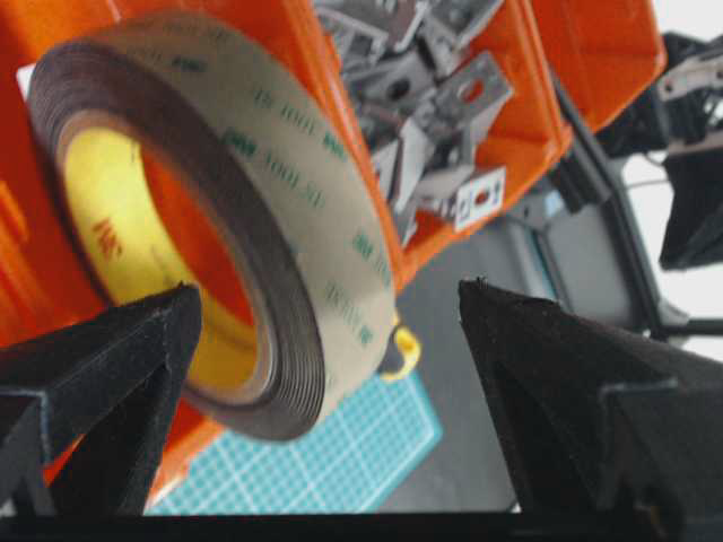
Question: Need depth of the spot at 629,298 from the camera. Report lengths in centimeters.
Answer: The depth is 87.8 cm.

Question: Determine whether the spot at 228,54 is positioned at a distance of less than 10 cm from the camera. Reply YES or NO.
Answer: NO

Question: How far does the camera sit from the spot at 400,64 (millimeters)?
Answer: About 269 mm.

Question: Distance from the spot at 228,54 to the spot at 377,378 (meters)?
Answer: Roughly 0.478 m.

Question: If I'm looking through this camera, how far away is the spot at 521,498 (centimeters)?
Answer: Estimated at 12.8 cm.

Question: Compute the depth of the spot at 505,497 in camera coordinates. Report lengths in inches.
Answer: 28.0 in from the camera.

